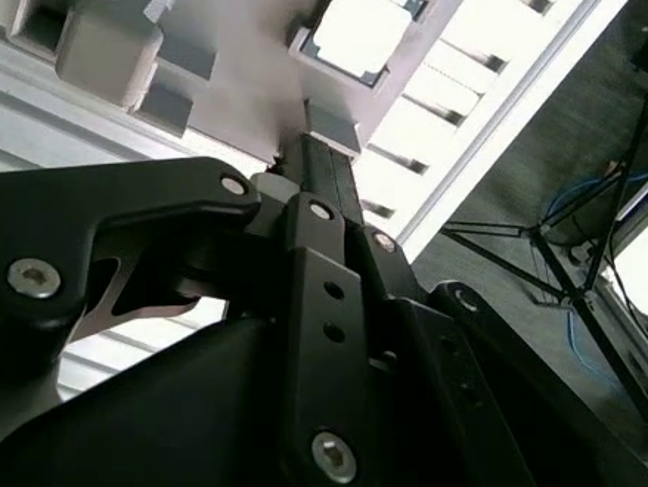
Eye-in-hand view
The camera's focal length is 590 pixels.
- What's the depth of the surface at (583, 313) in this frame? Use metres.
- ~1.118 metres.
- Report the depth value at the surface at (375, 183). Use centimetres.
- ~39.6 centimetres.
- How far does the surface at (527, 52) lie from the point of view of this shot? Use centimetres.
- ~34.9 centimetres.
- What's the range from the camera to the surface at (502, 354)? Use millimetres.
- ~109 millimetres.
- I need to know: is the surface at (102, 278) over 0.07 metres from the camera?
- Yep.
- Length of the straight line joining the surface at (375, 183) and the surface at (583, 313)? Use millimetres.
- ~860 millimetres.
